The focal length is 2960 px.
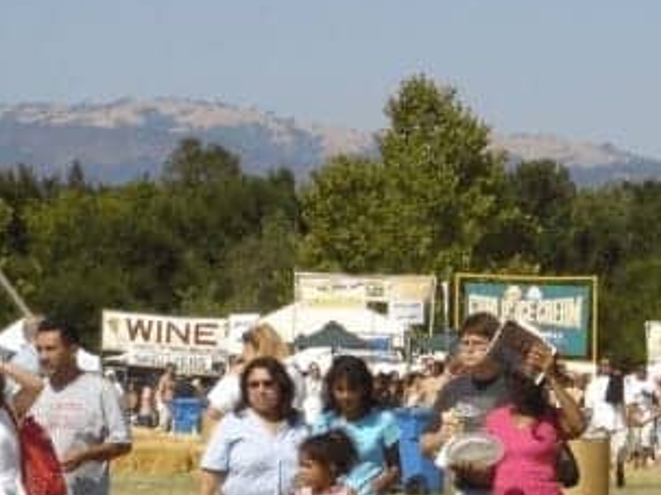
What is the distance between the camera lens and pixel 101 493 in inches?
568

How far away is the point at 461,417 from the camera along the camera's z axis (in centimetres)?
1397

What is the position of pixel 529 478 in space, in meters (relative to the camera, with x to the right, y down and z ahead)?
(0.91, 1.06, 13.55)

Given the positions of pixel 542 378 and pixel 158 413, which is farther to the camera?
pixel 158 413

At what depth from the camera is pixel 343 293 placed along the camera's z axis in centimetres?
6509

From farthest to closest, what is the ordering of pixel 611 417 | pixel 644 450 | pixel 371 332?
pixel 371 332, pixel 644 450, pixel 611 417

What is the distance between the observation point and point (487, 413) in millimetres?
13901

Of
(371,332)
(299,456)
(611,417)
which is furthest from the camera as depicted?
(371,332)

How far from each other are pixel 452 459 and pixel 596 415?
28.3m

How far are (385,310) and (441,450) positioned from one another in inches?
2062

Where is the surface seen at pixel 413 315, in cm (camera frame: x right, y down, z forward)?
(182, 148, 6490)

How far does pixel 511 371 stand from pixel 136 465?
2816 cm

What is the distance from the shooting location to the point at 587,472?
27.8 metres

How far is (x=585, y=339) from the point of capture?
59.7m

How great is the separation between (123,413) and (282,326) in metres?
47.2

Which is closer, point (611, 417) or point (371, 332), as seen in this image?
point (611, 417)

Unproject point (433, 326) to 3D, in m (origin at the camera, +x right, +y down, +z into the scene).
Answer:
(2.39, 1.83, 69.00)

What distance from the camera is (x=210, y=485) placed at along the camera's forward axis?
14.2 meters

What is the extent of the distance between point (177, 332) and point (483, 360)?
59.2 m

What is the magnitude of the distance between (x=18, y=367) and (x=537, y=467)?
2854 millimetres

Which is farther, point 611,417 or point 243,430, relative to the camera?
point 611,417

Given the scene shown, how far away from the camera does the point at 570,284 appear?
59.3 m

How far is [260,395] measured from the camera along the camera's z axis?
1393cm
